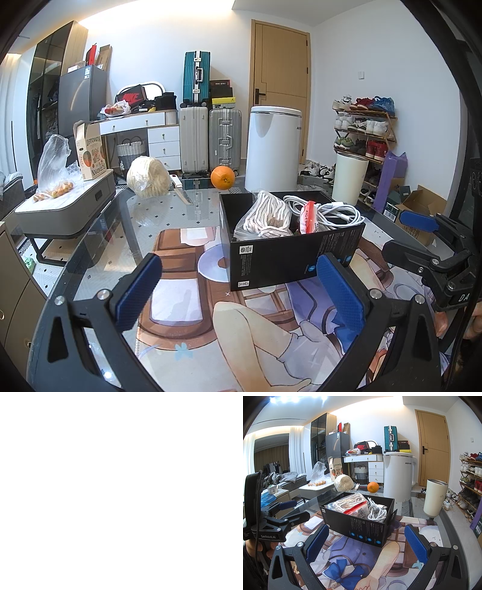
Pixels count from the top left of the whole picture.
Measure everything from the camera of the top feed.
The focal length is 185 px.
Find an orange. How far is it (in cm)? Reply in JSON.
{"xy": [222, 178], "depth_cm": 45.8}
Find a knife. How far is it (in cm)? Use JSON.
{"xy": [181, 188], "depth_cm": 48.2}
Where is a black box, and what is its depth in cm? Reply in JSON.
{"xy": [280, 259], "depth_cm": 18.6}
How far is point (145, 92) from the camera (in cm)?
176.1
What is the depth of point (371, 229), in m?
0.32
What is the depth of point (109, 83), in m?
1.58
